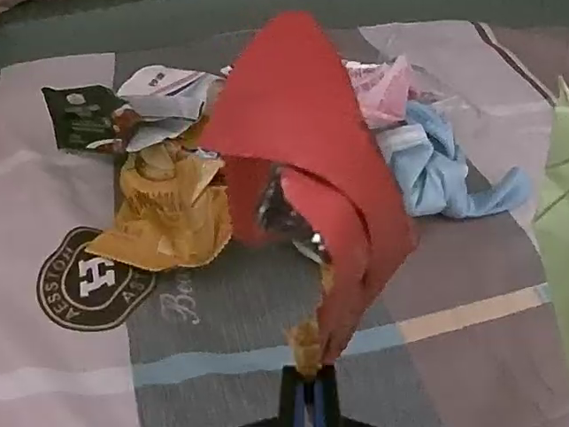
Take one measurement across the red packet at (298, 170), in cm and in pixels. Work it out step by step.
Real size ≈ 6.4 cm
Edges: (245, 51), (362, 315)
Size in the image = √((362 - 245)² + (315 - 51)²) = 289 px
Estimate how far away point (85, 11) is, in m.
0.617
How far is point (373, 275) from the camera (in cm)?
11.1
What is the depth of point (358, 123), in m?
0.109
